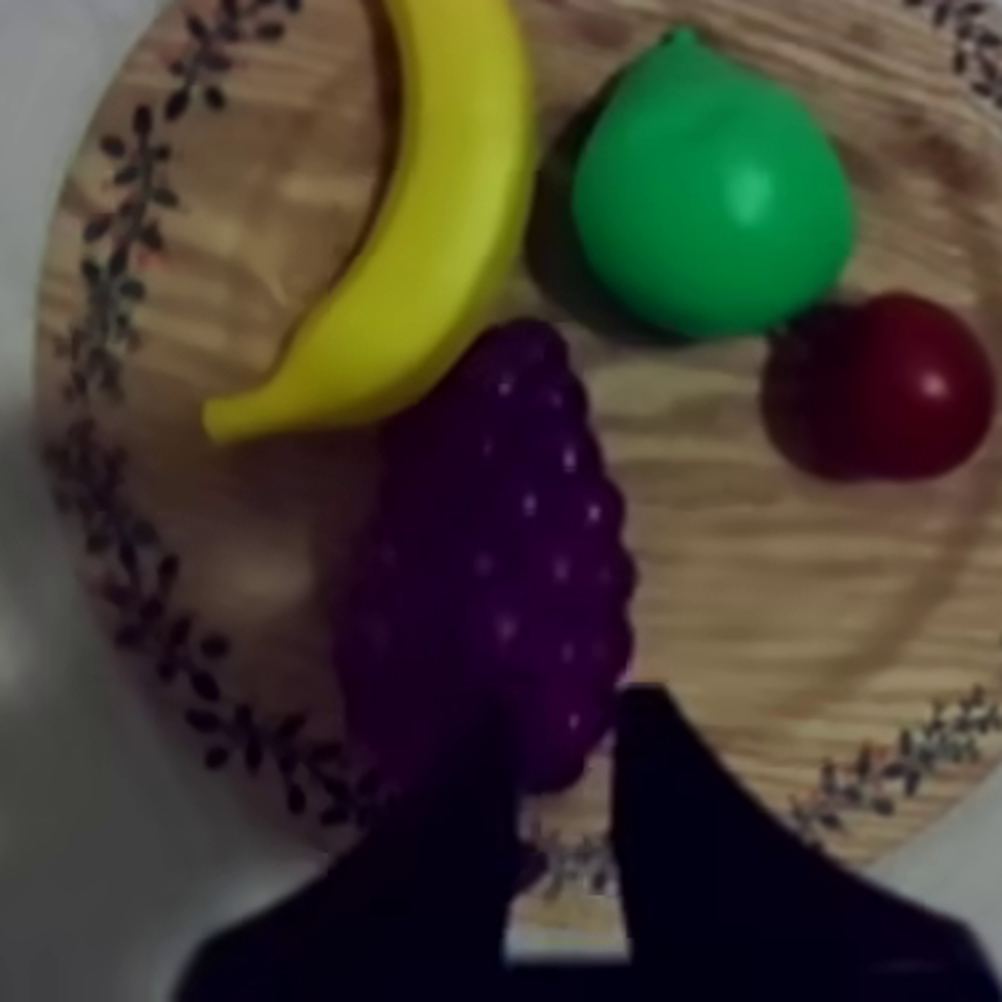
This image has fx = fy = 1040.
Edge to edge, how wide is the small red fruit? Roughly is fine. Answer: around 5 centimeters
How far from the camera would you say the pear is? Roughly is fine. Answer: around 22 centimeters
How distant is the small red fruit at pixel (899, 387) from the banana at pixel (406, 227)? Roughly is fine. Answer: around 13 centimeters
